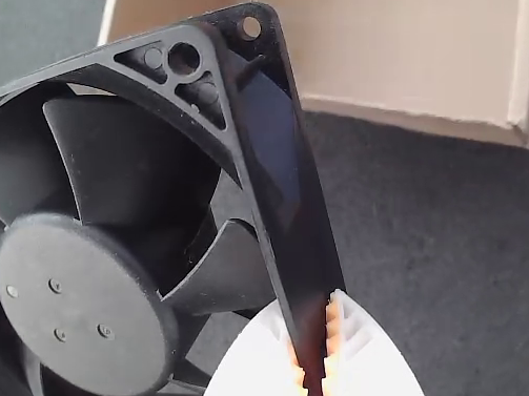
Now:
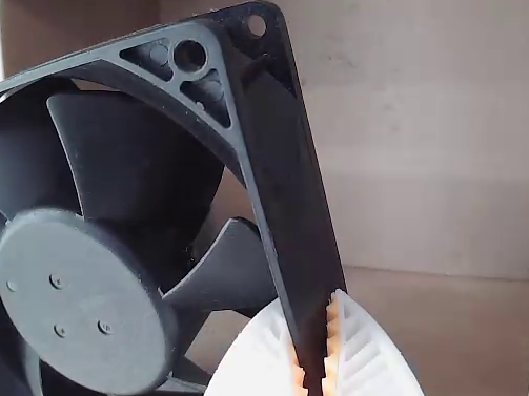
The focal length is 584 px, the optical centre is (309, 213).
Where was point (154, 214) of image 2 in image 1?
moved
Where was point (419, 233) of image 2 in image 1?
[413, 92]
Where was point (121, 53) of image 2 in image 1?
on the gripper
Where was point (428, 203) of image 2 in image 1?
[425, 69]
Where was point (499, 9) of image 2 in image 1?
out of view
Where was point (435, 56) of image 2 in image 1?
out of view
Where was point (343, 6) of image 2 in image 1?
out of view
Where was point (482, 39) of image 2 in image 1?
out of view
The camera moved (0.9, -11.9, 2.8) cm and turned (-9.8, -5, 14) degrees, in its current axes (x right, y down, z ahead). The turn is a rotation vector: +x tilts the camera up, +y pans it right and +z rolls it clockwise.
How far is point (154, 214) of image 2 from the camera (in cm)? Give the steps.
In image 1: it moved, so can't triangulate
Depth ≈ 13.3 cm
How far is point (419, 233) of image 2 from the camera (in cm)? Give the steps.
In image 1: (413, 92)
Lens distortion: small
Corrected for the turn = (413, 92) rotated by (9.8, 5, -14) degrees = (426, -50)
Shift in y = -50 − 233 = -283 px
Pixels from centre = -50 − 213 = -263 px
Depth = (focal length × move down − pixels from centre × move ahead) ÷ shift = (584 × (-11.9) − (-263) × 2.8) ÷ (-283) = (-6949.6 − (-736.4)) ÷ (-283) = -6213.2 ÷ (-283) = 22.0 cm
